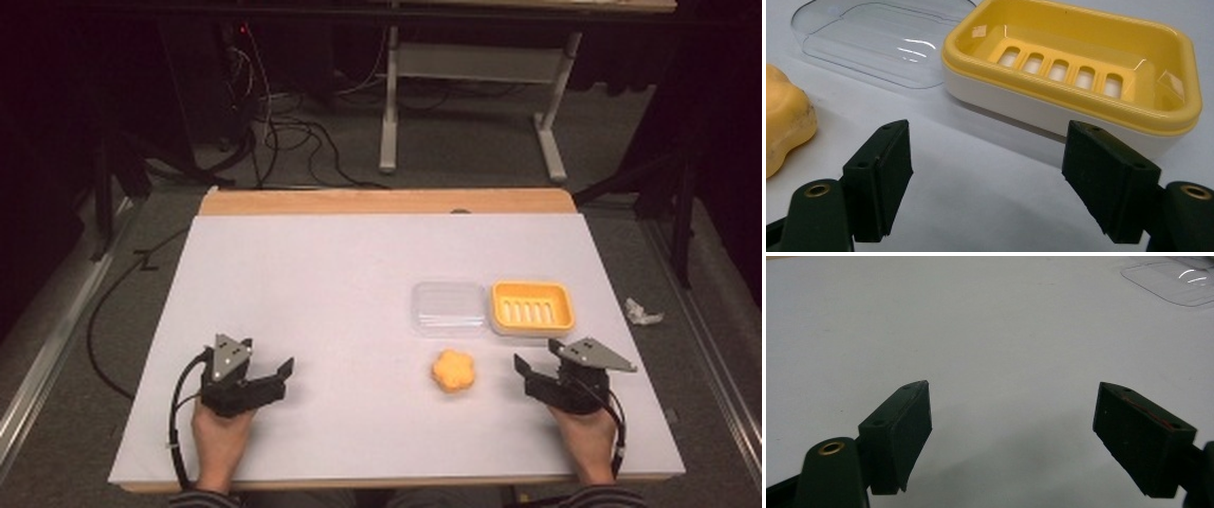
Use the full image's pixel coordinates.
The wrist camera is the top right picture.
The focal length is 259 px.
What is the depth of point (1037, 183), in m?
0.128
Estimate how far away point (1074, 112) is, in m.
0.121
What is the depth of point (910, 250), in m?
0.108
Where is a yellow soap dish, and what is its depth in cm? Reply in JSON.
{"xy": [1071, 12], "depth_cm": 17.2}
